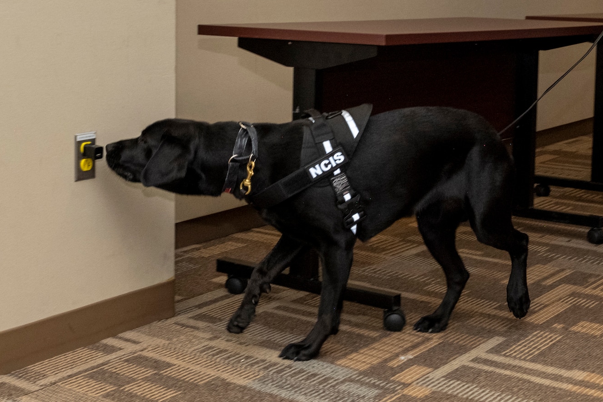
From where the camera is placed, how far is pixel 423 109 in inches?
93.5

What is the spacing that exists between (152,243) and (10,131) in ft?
2.02

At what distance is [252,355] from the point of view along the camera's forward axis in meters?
2.31

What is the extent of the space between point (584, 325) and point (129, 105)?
1.55 m

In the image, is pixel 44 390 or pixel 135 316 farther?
pixel 135 316

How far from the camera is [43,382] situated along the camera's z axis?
211 cm

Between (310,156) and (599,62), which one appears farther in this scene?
(599,62)

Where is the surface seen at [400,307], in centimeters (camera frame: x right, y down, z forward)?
(31, 34, 257)

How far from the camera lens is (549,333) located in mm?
2501

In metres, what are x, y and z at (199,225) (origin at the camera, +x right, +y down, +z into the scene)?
(-0.44, 0.11, 3.56)

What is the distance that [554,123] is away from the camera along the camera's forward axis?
5.99 m

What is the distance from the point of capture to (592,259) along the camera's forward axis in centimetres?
331

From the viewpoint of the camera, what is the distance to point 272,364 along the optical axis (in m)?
2.25

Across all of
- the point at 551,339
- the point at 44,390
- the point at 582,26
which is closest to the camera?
the point at 44,390

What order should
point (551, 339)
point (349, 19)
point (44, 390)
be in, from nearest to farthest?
point (44, 390), point (551, 339), point (349, 19)

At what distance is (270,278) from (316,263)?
402 mm

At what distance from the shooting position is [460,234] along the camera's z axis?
371cm

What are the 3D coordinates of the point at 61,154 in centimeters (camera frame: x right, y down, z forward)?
(-64, -12, 218)

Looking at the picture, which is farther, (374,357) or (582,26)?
(582,26)

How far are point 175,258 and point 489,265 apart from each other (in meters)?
1.25

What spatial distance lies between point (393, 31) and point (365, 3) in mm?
1833

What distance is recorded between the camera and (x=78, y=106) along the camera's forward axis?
2.22m

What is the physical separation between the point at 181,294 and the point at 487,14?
3399 millimetres
